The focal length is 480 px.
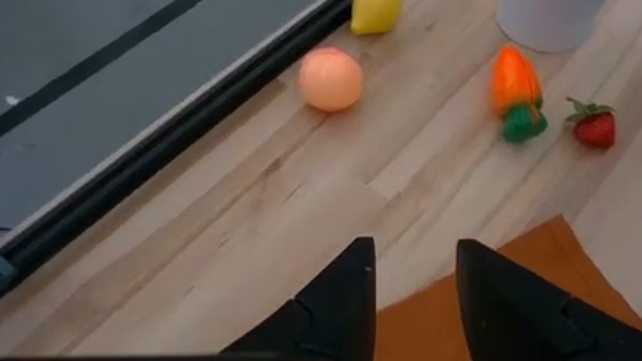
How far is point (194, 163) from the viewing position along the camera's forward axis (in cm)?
40.0

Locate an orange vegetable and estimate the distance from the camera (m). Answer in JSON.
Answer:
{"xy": [516, 81], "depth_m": 0.378}

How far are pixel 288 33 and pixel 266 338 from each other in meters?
0.408

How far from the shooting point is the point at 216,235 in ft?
1.212

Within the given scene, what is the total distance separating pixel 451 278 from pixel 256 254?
0.145 meters

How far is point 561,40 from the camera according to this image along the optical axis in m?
0.420

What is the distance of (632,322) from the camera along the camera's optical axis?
1.016 feet

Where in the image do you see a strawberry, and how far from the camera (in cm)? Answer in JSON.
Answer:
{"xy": [594, 125], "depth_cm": 36.6}

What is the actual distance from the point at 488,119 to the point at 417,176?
0.086 meters

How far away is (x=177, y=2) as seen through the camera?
170.2 cm

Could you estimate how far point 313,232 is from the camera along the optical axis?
14.38 inches

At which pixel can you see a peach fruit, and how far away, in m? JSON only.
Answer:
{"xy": [329, 78], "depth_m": 0.385}

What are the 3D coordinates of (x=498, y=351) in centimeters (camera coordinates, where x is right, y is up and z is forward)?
(3.0, -2.9, 7.7)

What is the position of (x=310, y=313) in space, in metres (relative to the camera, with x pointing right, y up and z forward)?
(-0.001, -0.020, 0.071)

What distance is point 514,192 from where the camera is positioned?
368 mm

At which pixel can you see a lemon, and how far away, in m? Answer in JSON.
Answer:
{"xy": [375, 8], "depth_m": 0.430}

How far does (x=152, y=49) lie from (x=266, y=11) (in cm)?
39.5

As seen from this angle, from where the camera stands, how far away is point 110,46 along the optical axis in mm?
1616

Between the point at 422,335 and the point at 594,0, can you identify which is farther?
the point at 594,0

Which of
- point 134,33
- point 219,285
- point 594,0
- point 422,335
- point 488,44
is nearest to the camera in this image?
point 422,335

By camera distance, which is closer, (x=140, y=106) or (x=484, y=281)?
(x=484, y=281)
